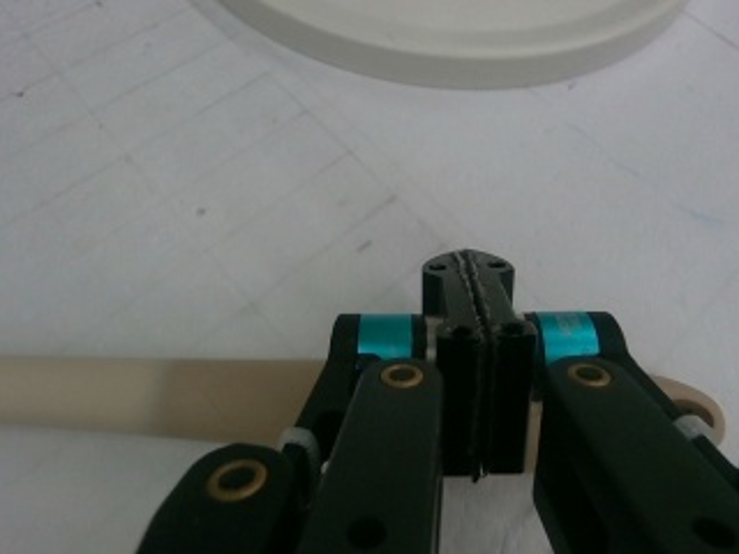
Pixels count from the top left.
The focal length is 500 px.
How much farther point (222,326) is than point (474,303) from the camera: four centimetres.
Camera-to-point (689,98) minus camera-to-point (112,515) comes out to five centimetres.
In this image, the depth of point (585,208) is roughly fourteen centimetres.
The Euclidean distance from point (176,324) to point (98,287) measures two centimetres.
